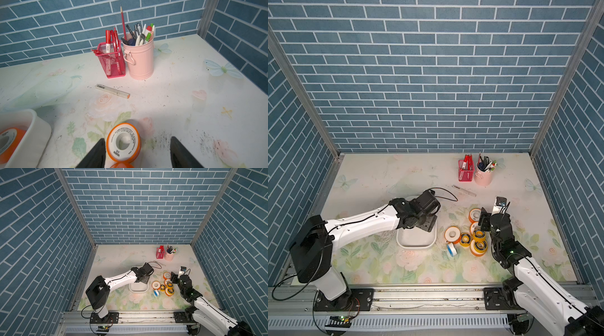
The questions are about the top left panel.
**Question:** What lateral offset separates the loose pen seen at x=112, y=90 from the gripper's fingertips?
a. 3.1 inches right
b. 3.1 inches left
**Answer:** b

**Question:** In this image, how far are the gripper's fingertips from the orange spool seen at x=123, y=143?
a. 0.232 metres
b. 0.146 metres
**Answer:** b

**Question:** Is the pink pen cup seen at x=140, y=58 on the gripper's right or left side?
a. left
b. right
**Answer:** b

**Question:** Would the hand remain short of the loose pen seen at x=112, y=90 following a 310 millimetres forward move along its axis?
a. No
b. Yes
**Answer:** a

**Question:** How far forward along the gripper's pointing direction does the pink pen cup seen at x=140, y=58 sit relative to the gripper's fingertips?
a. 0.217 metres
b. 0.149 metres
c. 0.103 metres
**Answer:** a

